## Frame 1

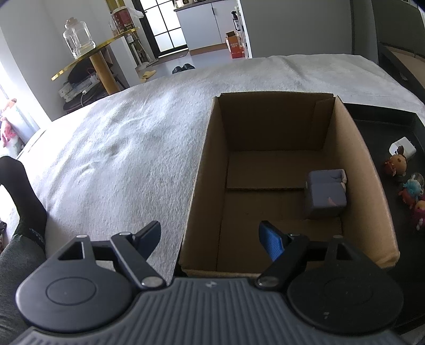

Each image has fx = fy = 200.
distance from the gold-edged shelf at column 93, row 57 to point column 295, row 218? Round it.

about 103 centimeters

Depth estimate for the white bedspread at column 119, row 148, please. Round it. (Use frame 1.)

about 37 centimeters

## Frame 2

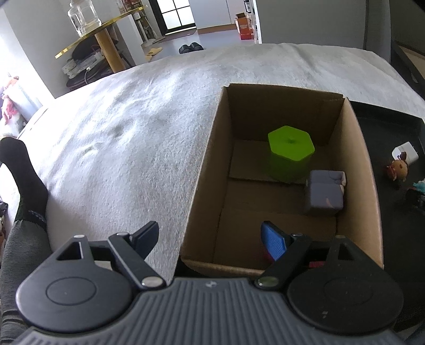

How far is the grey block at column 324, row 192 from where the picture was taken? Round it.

about 16 centimeters

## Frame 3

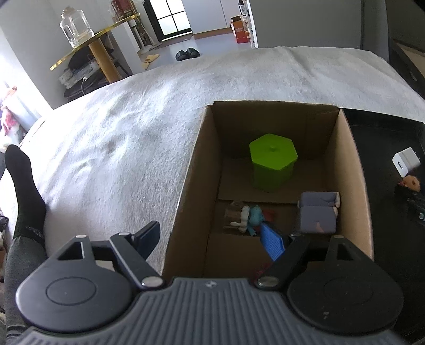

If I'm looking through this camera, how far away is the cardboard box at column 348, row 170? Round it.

about 14 centimeters

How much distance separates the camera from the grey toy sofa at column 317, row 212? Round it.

about 15 centimeters

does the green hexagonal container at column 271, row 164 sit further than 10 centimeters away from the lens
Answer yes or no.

yes

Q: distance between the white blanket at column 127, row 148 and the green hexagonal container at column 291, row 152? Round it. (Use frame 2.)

about 26 centimeters

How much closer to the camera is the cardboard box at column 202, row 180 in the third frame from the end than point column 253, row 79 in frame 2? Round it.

24 centimeters

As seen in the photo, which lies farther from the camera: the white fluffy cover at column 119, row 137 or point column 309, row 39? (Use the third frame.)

point column 309, row 39

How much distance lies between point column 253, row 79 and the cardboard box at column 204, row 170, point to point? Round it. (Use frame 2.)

about 33 centimeters

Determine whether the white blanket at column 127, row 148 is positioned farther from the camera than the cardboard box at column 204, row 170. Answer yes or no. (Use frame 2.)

yes

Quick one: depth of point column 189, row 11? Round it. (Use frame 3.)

about 167 centimeters

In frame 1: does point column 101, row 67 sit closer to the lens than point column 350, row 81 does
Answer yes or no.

no

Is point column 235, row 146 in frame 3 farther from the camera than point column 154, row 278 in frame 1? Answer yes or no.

yes

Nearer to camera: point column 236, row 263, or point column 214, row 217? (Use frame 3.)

point column 236, row 263

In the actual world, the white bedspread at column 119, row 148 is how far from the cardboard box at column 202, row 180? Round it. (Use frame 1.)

about 30 centimeters

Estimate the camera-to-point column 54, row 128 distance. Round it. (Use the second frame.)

about 52 centimeters

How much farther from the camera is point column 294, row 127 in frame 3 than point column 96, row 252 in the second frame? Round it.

11 centimeters

